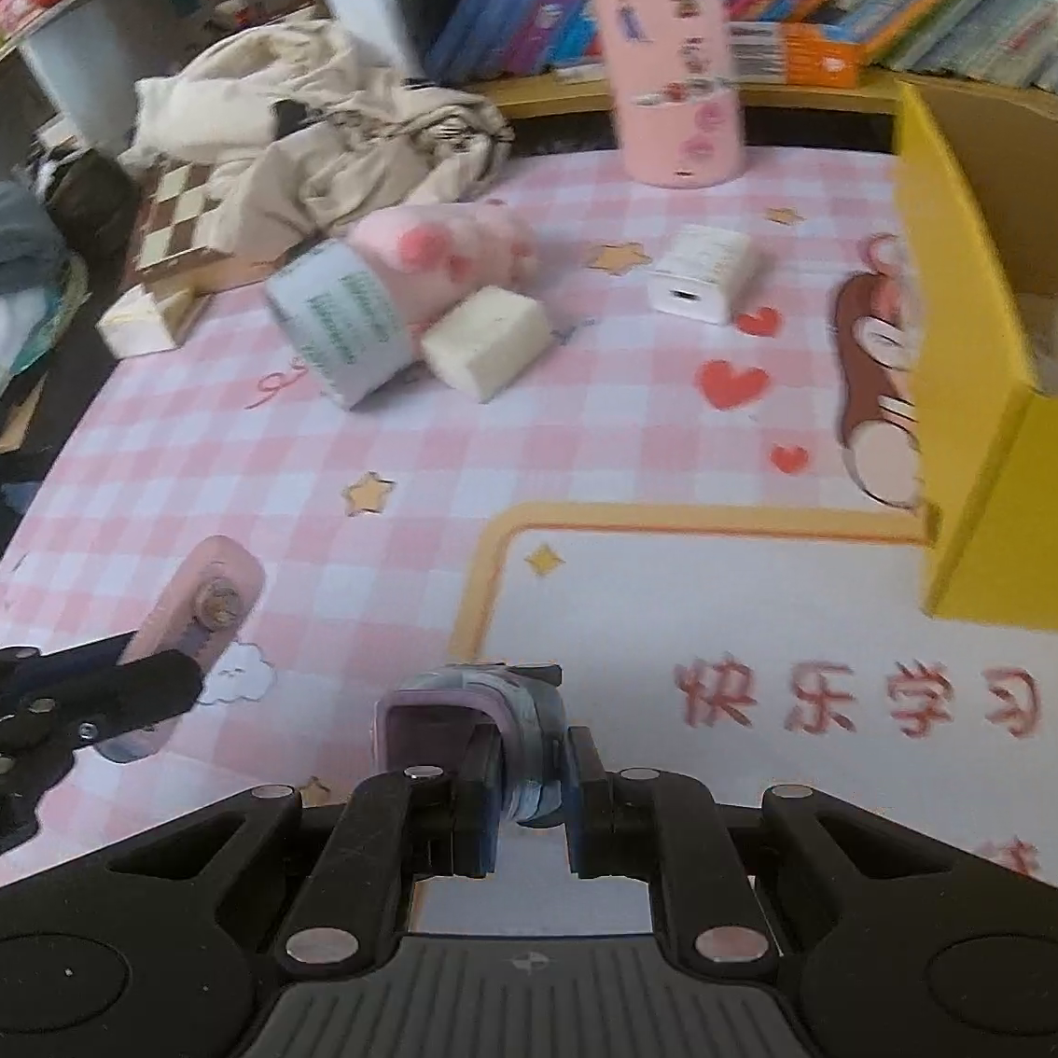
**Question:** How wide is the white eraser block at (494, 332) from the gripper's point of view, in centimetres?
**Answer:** 6.2

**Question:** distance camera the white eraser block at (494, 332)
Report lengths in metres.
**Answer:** 0.324

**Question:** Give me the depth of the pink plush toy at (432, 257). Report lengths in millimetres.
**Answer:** 313

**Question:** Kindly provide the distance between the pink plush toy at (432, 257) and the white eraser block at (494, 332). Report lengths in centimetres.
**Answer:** 4.9

